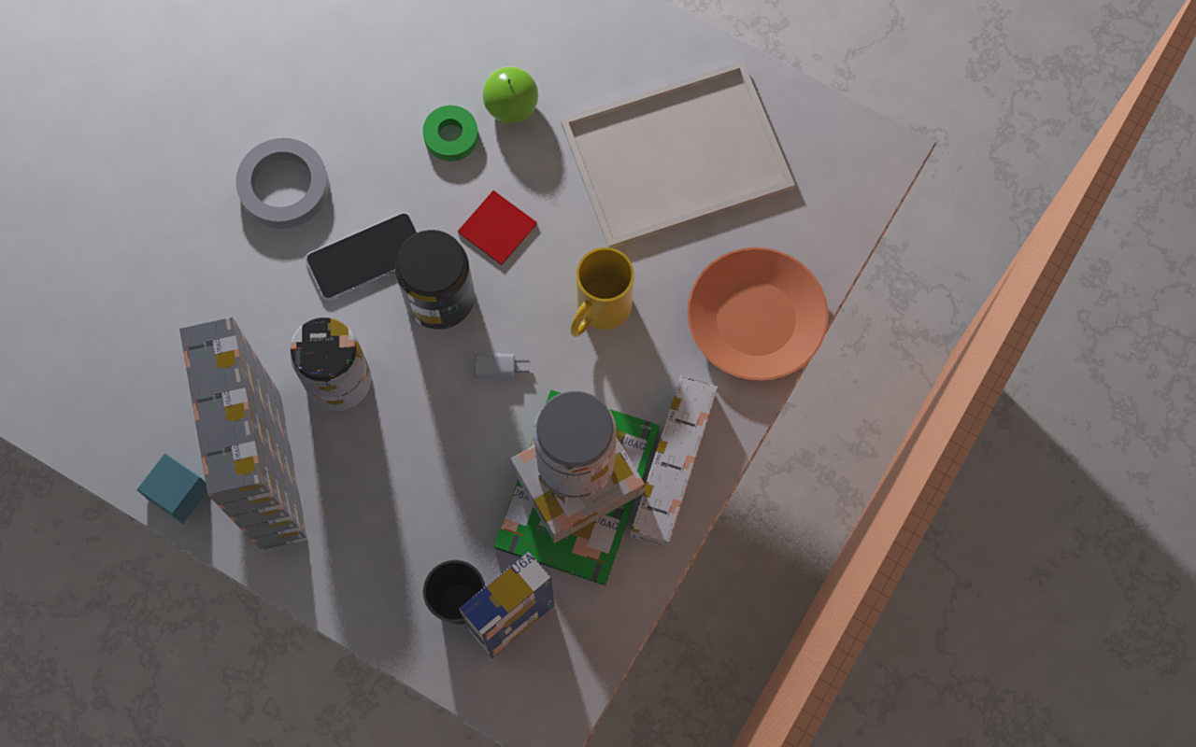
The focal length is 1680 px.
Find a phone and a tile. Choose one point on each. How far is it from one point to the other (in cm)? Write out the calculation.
Phone: at (360, 257), depth ≈ 209.2 cm
Tile: at (497, 227), depth ≈ 210.6 cm
Gap across the image ≈ 17.5 cm
Depth gap = 210.6 − 209.2 = 1.4 cm
Distance = √(gap across the image² + depth gap²) = √(17.5² + 1.4²) = 17.6 cm
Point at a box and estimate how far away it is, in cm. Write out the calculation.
Location: (674, 461)
Edges: (648, 542), (699, 381)
Apparent span = √((699 − 648)² + (542 − 381)²) = 169 px
Actual span ≈ 20.6 cm
Distance = focal length × actual span / apparent span = 1680 × 20.6 / 169 = 204.8 cm
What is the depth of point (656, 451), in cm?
199.1
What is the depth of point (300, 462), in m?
2.022
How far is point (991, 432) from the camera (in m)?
2.678
